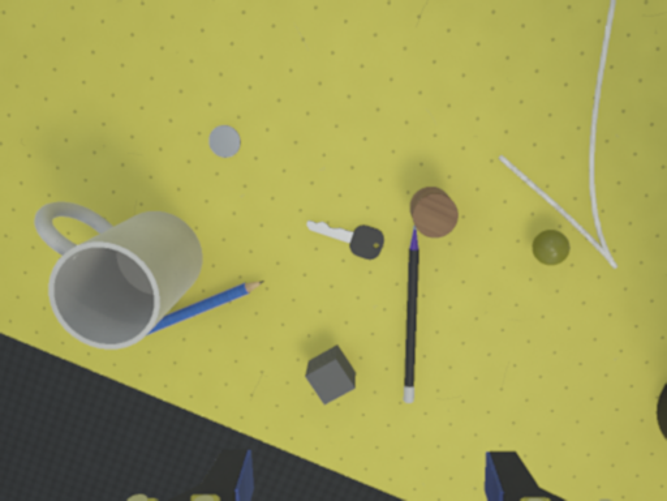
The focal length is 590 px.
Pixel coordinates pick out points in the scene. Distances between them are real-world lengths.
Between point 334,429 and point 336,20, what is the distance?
303mm

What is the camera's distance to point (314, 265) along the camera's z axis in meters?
0.437

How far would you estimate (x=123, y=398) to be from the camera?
4.250 feet

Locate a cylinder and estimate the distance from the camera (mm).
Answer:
(433,212), 388 mm

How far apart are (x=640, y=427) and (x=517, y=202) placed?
0.664ft

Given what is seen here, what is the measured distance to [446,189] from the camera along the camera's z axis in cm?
41.8

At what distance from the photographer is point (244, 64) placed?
0.404 meters

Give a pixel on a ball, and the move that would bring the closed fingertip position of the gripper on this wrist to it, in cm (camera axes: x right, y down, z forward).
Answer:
[550, 247], offset (13.7, -6.0, 24.4)

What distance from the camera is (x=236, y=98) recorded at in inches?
16.14

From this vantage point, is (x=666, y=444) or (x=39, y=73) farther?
(x=666, y=444)

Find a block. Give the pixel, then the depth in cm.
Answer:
(331, 375), 42.9 cm

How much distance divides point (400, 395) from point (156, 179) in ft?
0.801

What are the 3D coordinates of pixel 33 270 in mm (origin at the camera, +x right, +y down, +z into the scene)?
(-227, 15, 450)

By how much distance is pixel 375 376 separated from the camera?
0.456m

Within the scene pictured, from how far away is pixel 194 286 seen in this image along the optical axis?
1.463ft

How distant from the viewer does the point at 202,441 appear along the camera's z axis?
1312mm

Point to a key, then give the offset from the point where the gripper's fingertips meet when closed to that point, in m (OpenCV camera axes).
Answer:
(354, 239), offset (0.007, -0.065, 0.271)

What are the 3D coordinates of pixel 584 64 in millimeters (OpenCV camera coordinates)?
(165, -123, 393)

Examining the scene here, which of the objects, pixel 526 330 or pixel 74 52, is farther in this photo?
pixel 526 330

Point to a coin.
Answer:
(224, 141)

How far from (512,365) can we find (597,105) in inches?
7.68

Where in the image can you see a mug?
[112,281]
